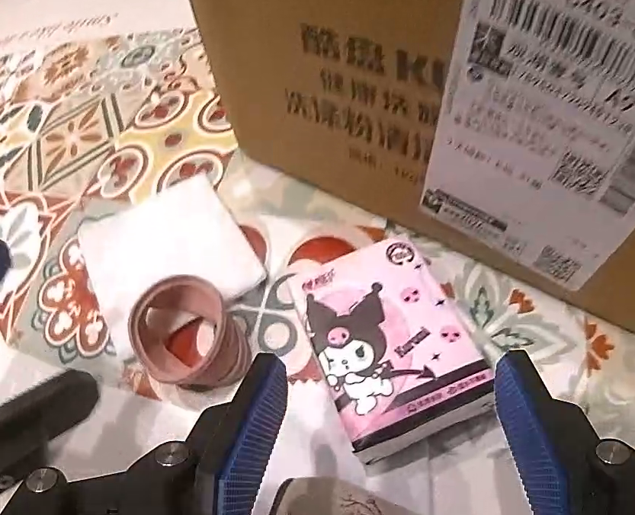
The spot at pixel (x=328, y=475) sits 16cm from the camera.
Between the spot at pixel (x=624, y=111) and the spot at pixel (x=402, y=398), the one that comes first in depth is the spot at pixel (x=624, y=111).
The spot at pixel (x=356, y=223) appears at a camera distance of 22cm.
